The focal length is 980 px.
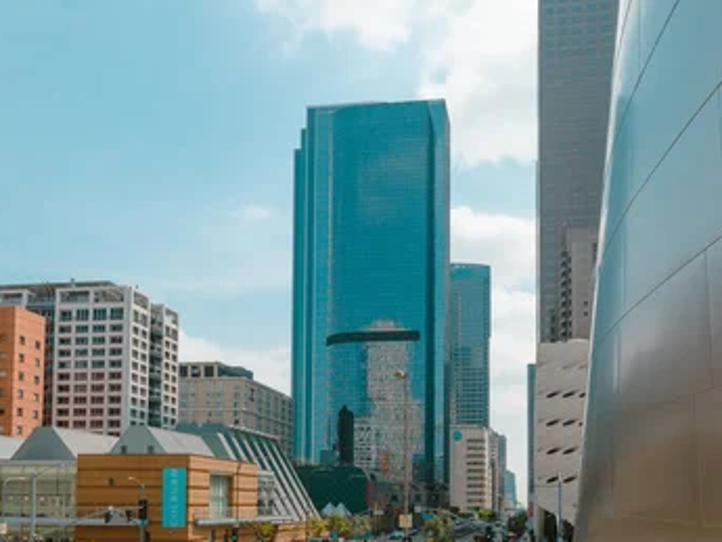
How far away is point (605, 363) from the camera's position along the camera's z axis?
40.7 ft

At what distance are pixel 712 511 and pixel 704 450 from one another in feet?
1.54

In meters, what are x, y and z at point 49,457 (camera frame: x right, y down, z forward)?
(-24.49, 14.70, 77.98)

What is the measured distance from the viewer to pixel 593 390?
14367 millimetres

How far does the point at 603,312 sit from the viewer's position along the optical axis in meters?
13.3

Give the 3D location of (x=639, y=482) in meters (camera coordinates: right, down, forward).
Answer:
(2.66, 2.02, 9.17)

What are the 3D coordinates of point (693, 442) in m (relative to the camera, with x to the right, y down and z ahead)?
(2.46, 1.27, 7.07)

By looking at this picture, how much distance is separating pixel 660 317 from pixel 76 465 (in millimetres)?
71916

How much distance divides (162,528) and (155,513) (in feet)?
3.79

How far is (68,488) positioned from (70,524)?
361 centimetres

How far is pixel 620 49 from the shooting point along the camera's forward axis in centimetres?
1326

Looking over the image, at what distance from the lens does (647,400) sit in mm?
8886

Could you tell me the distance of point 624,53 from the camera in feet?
41.3

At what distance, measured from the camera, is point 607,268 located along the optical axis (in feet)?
42.3

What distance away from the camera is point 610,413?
1163 centimetres

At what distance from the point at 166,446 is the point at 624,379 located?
67678 mm

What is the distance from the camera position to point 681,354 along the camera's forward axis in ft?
24.8
